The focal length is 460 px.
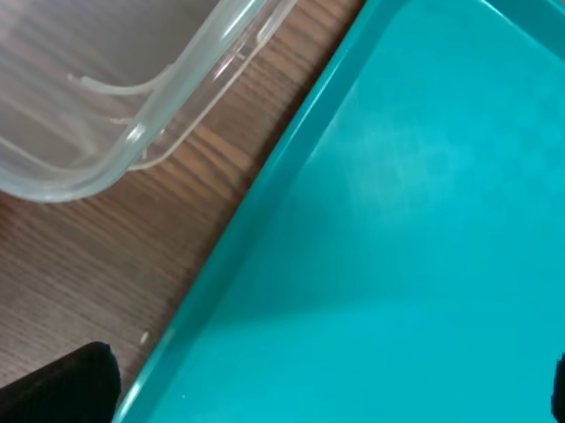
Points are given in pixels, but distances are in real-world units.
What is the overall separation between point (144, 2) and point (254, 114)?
0.064 meters

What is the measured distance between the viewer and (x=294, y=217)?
0.720 ft

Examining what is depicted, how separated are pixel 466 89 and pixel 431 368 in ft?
0.479

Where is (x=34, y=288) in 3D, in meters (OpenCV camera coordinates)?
(-0.111, 0.035, 0.220)

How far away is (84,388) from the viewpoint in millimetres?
88

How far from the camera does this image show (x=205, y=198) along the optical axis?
0.218 meters

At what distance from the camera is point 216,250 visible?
0.686 feet

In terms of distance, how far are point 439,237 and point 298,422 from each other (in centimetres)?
12.0

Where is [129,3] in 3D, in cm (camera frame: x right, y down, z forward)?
(-6.3, -8.7, 19.8)

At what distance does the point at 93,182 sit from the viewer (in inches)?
4.42

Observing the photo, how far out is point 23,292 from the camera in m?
0.221

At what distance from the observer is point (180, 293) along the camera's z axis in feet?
0.739

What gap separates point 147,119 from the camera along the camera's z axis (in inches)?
4.37

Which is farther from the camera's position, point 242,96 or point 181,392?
point 181,392

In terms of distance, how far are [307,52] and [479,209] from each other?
11.5 centimetres

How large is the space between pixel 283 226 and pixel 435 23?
120 millimetres

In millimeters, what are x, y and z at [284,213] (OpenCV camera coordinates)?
(2, 1, 219)

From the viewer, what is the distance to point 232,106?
211 millimetres

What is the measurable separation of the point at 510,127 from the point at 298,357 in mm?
157
